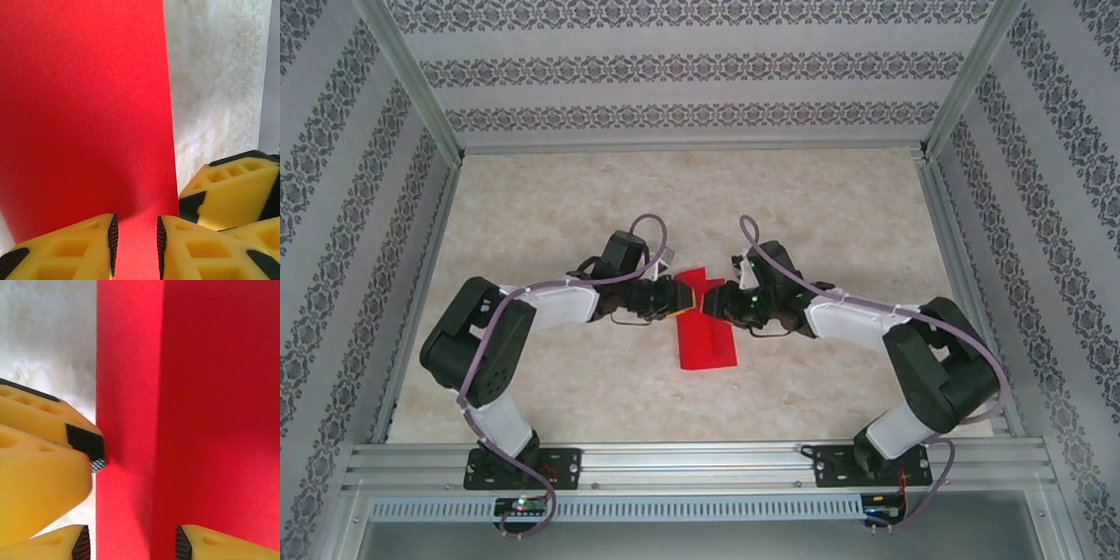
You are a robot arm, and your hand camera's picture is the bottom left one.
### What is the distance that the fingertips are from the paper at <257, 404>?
7.1 centimeters.

